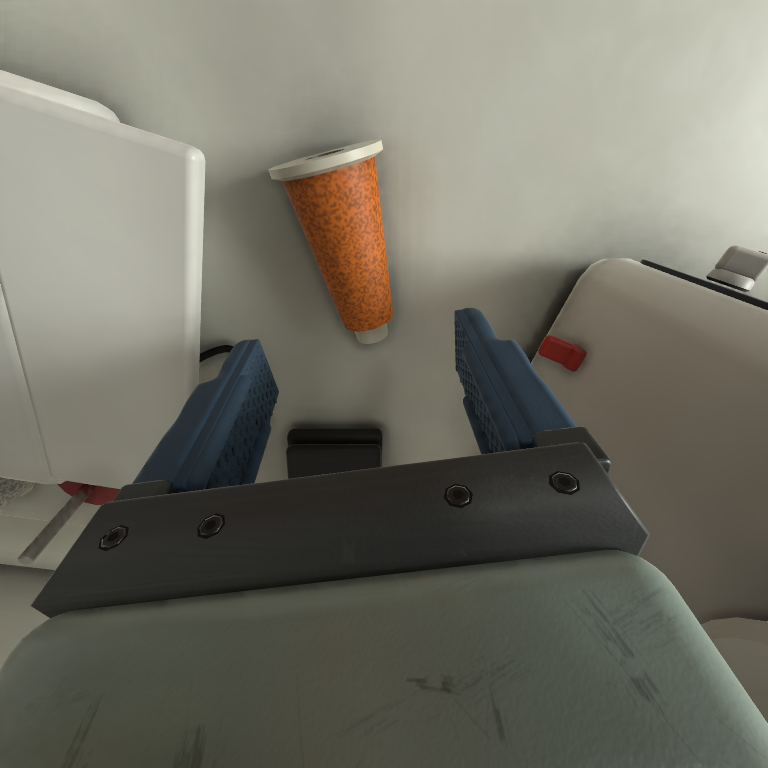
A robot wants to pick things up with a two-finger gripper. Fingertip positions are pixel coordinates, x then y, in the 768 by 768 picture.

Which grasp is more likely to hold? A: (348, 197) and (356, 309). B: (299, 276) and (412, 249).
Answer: B

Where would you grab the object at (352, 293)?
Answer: [[301, 260], [403, 235]]

